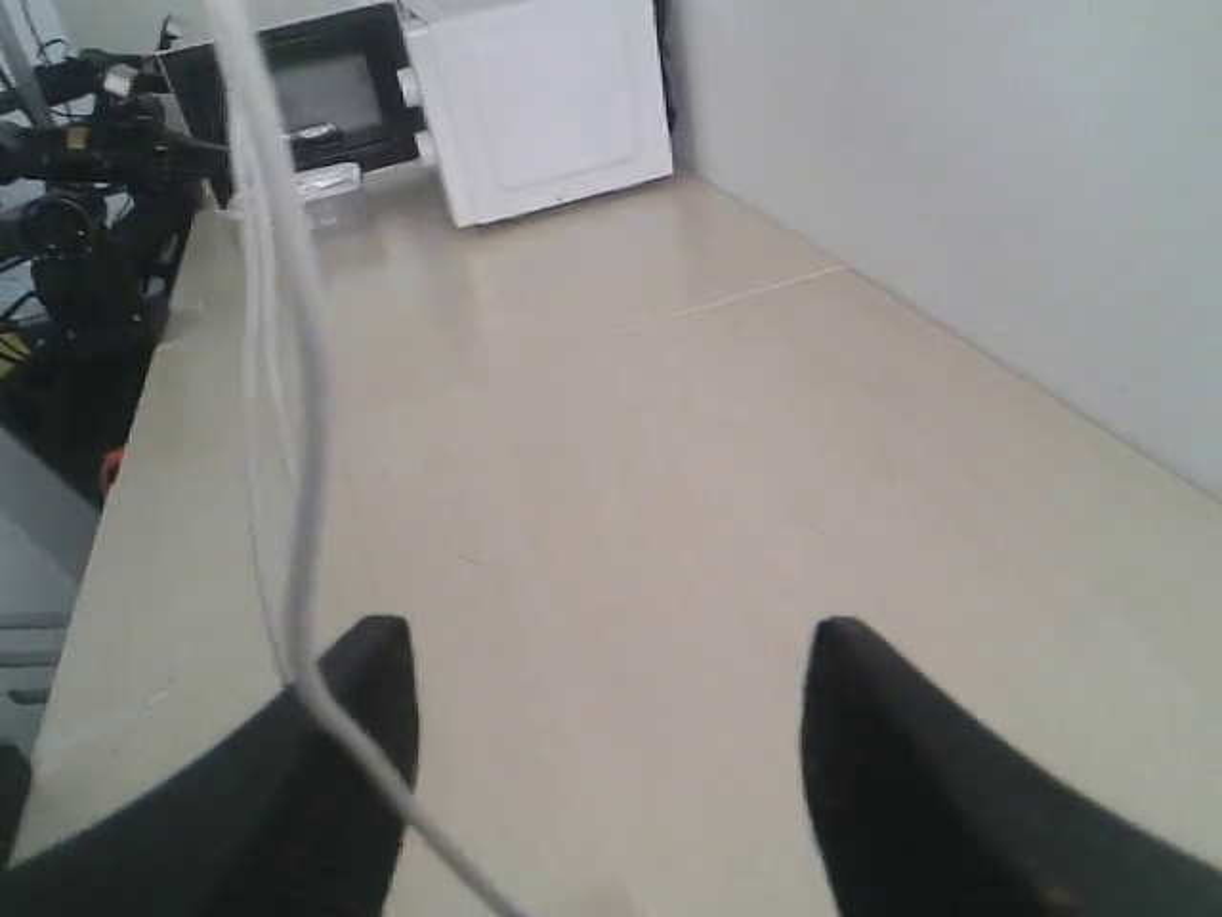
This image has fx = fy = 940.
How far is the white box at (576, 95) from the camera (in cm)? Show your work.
Actual size: about 31.3 cm
Endpoints: (424, 116), (662, 84)
Apparent size = sqrt((662 - 424)^2 + (116 - 84)^2) = 240 px
Distance from the camera = focal length * actual size / apparent size = 940 * 31.3 / 240 = 122.6 cm
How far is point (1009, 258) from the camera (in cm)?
69.5
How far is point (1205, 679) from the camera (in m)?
0.455
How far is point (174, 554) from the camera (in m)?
0.703
